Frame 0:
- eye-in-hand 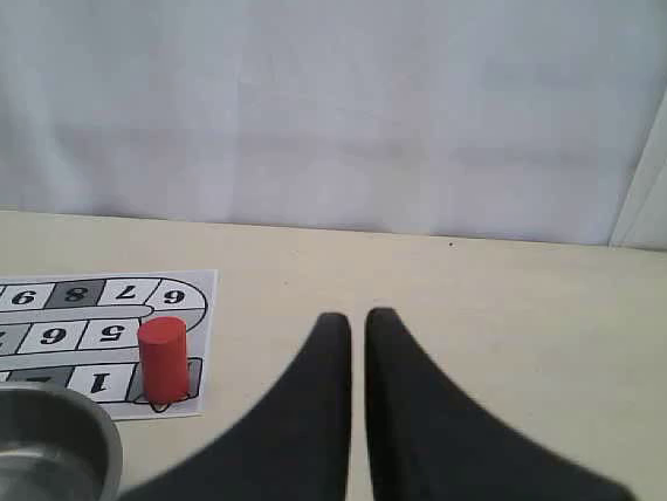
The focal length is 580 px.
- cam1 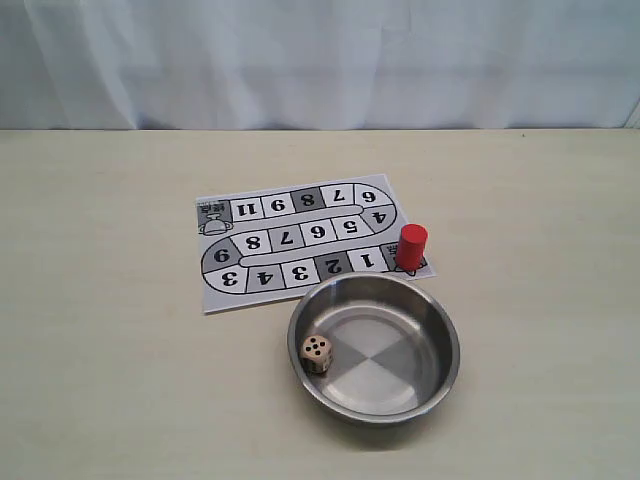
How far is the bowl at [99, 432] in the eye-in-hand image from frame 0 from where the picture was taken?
Depth: 356 mm.

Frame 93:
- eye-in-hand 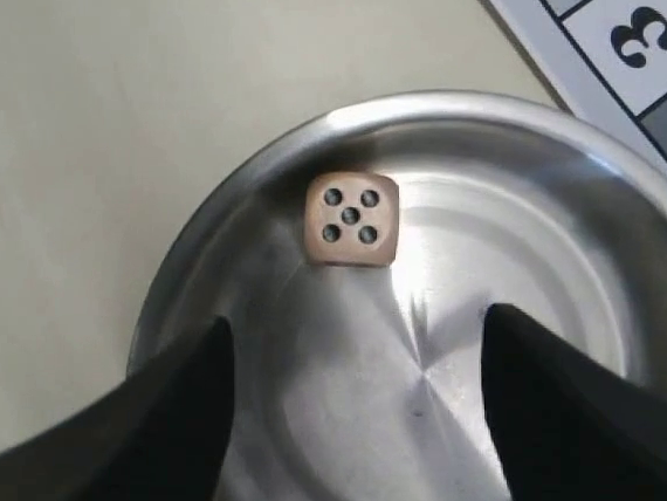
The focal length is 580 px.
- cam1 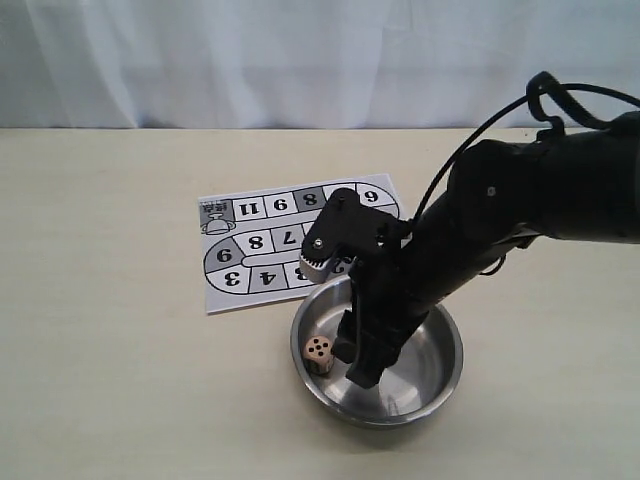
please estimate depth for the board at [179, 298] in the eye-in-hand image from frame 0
571 mm from the camera.

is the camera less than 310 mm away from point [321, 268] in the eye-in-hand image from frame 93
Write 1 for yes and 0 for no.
1

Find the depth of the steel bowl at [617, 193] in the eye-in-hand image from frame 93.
176 mm, roughly.

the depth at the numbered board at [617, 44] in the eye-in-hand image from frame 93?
Maybe 211 mm.

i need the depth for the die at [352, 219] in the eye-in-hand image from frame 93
Roughly 183 mm.

